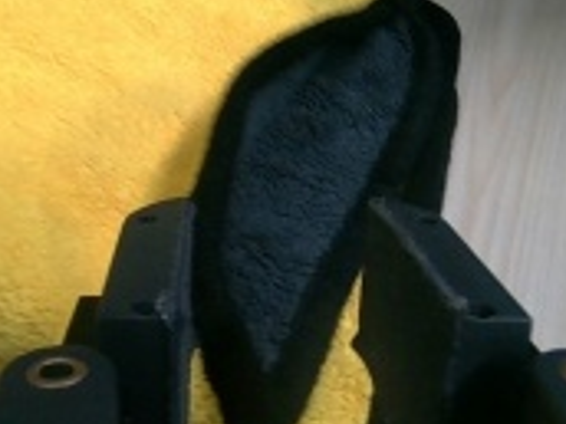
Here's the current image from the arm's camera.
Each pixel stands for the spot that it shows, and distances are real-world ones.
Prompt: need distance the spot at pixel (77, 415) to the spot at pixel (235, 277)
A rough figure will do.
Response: 4 in

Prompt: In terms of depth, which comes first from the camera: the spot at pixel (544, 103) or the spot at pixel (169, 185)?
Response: The spot at pixel (169, 185)

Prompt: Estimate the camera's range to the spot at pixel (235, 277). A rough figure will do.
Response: 6 in

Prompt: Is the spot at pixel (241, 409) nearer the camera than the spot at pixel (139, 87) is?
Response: Yes

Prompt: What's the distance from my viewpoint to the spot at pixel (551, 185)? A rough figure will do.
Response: 10 in

